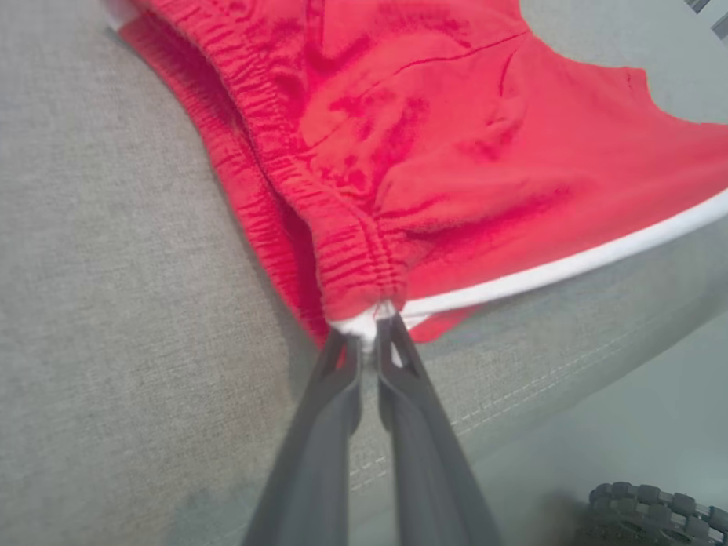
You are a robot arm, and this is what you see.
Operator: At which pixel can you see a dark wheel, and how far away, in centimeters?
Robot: (673, 521), 37.6cm
